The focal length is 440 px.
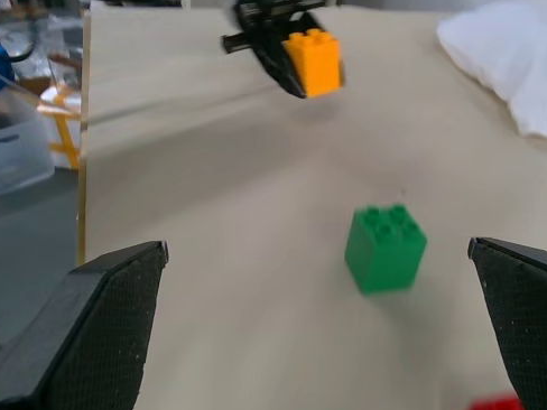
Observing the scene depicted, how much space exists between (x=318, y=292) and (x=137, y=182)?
16.9cm

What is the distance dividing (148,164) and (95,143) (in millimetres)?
51

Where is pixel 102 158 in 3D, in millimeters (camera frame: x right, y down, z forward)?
(-136, -37, 360)

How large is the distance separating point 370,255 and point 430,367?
2.58 inches

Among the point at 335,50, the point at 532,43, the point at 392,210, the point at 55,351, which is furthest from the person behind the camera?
the point at 532,43

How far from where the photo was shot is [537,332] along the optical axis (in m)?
0.073

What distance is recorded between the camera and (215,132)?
40.5 cm

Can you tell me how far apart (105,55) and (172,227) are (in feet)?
0.990

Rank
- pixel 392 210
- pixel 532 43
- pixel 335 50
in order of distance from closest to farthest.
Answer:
pixel 392 210
pixel 335 50
pixel 532 43

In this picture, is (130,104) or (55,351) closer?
(55,351)

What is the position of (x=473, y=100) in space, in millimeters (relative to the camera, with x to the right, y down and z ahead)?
(240, -126, 520)

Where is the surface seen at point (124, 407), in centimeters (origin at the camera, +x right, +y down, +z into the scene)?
(-2.6, 3.5, 7.7)

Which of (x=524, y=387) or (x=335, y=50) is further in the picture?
(x=335, y=50)

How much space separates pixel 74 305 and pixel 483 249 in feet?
0.276

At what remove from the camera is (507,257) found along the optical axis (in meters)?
0.086

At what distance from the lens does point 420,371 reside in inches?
8.60

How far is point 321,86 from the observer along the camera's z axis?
1.185 feet

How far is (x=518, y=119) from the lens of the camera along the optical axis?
0.436m

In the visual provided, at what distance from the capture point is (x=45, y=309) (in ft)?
0.223

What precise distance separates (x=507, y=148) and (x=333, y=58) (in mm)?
206

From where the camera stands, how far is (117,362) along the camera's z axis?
7.4 centimetres

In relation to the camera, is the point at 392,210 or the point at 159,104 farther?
the point at 159,104

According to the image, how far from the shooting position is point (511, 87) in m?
0.469
